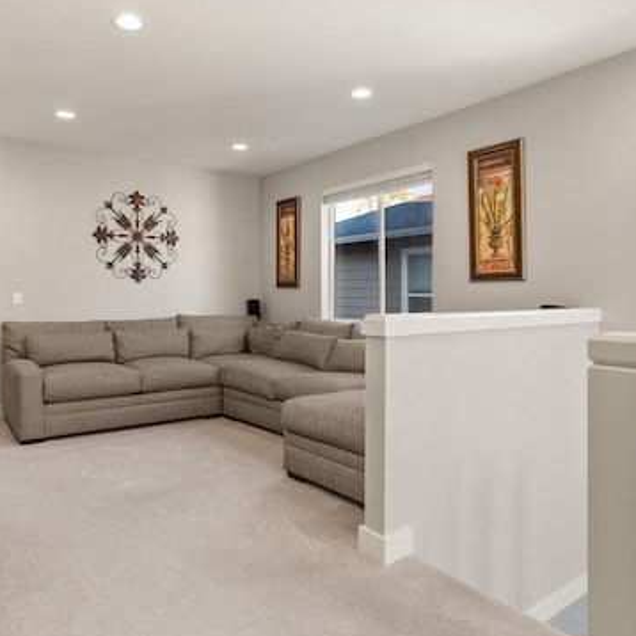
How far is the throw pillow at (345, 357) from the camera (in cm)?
458.6
